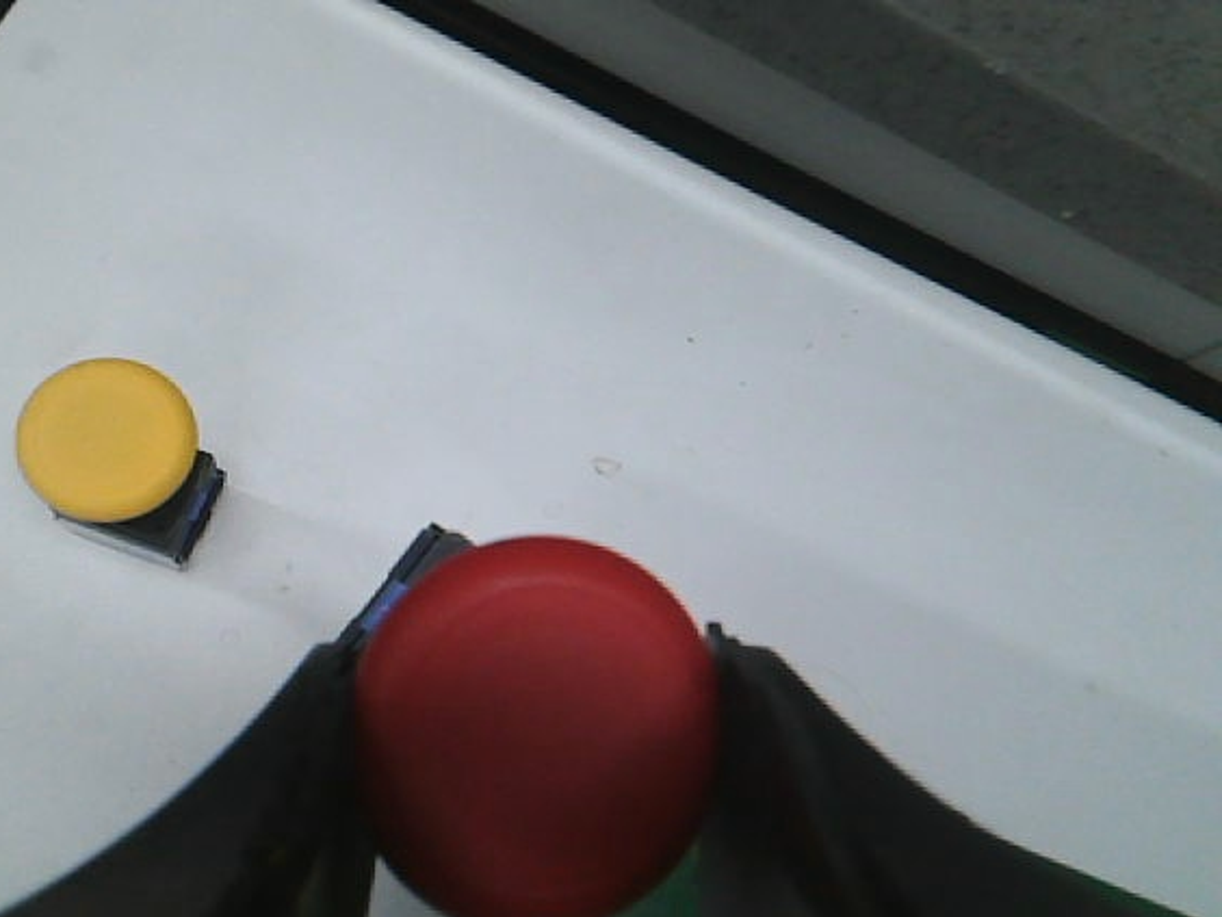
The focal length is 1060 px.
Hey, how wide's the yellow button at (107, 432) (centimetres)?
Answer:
roughly 3.7cm
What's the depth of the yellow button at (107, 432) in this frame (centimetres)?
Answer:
roughly 23.8cm
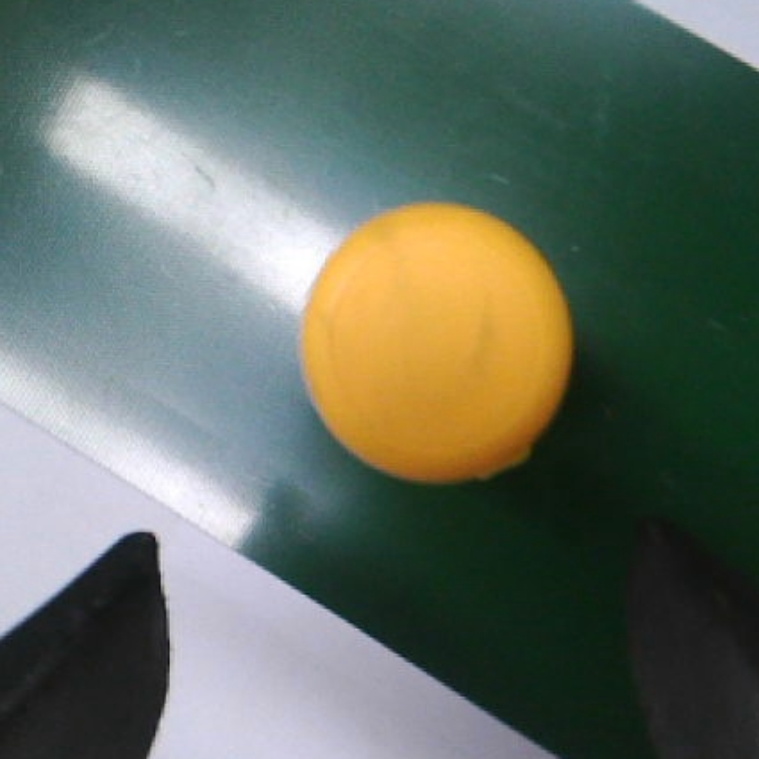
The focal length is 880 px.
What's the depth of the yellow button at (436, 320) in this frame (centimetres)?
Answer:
roughly 12.3cm
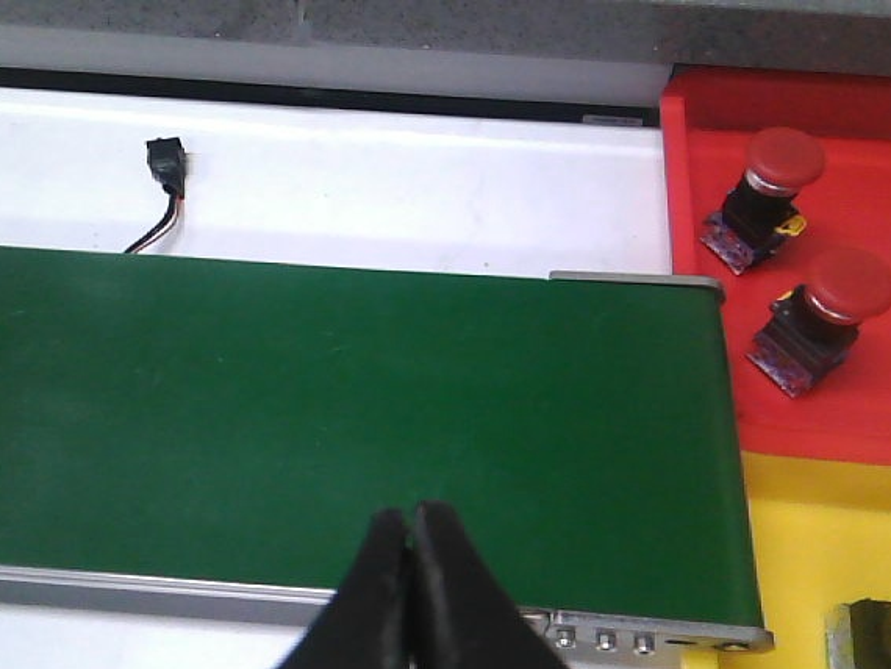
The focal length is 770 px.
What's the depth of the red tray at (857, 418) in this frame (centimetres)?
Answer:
roughly 38.4cm
